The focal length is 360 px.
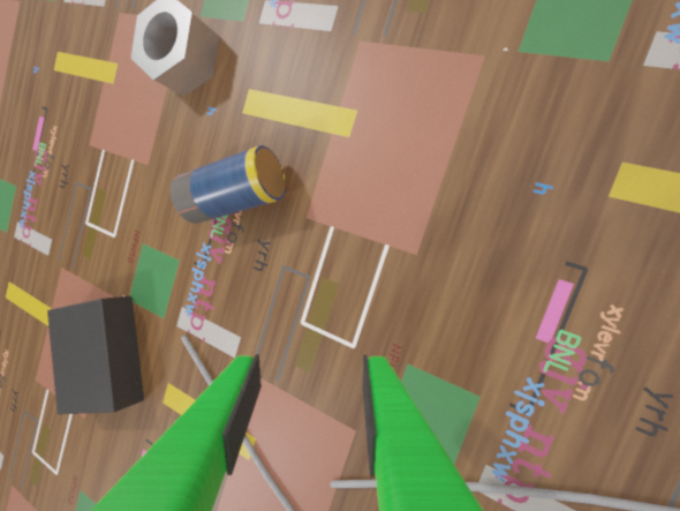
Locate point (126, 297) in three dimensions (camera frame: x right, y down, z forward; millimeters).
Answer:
(-128, 25, 217)

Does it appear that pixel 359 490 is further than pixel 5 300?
No

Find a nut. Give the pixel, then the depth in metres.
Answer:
[187, 52], 0.183 metres

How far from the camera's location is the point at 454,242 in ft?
0.491

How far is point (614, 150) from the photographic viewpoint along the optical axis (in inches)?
5.09

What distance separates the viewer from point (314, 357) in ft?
0.568

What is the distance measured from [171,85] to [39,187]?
144 mm

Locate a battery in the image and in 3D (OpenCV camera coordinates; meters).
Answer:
[228,186], at (-0.050, -0.031, 0.164)

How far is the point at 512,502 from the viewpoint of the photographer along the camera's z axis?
139 mm

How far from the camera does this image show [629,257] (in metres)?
0.127

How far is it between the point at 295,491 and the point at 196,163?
180 mm

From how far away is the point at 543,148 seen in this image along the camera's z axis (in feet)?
0.453

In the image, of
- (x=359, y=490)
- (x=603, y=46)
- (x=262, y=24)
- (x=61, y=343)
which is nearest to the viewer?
(x=603, y=46)

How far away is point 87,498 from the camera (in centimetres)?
23.3

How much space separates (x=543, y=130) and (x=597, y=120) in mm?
17

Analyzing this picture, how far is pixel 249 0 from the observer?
19.2 cm

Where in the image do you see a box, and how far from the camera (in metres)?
(95, 357), 0.203 metres

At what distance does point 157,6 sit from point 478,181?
0.610ft

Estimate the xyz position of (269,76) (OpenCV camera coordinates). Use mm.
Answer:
(-36, -92, 187)
